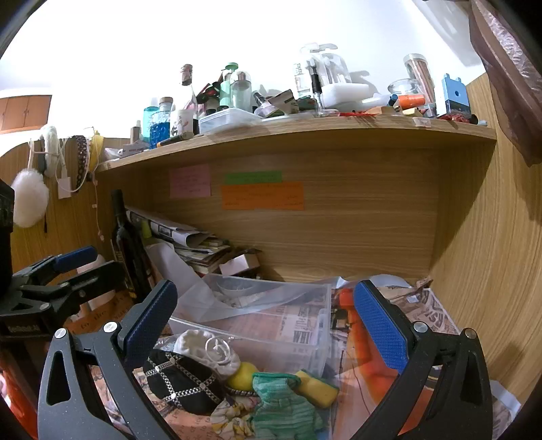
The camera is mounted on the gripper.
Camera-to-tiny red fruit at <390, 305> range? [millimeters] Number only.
not in the image

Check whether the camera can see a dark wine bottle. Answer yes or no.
yes

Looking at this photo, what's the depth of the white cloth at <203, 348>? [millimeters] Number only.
232

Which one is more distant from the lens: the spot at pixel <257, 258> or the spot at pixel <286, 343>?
spot at pixel <257, 258>

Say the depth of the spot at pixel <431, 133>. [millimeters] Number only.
176

